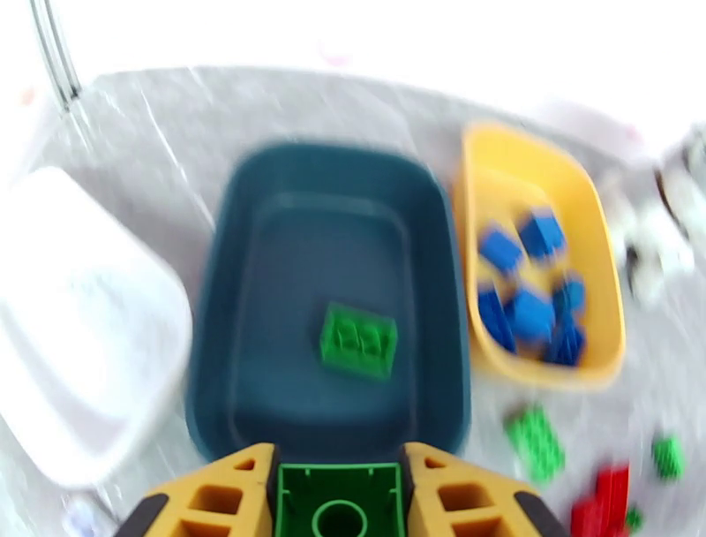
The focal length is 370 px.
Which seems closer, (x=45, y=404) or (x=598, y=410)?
(x=45, y=404)

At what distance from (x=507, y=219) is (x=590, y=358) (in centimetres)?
16.2

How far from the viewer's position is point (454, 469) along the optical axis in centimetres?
7.2

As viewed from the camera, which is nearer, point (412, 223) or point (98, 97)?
point (412, 223)

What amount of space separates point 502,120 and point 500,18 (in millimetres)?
151

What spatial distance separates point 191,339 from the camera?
197mm

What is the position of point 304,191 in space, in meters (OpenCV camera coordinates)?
(-0.034, -0.072, 0.309)

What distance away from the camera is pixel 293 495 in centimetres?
7.4

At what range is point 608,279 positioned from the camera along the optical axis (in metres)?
0.274

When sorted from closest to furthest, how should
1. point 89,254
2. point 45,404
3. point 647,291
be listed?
point 45,404
point 89,254
point 647,291

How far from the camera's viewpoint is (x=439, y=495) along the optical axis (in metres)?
0.067

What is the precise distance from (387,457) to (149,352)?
19.1cm

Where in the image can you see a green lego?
[340,499]

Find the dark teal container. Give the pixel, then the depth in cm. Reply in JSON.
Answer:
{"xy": [221, 292], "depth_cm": 23.4}

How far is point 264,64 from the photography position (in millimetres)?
407

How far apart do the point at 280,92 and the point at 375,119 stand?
0.382 feet

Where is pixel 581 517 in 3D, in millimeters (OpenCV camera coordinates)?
(211, 213, 217)

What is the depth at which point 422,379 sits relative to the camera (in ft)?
0.858

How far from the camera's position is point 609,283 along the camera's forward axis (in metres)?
0.270
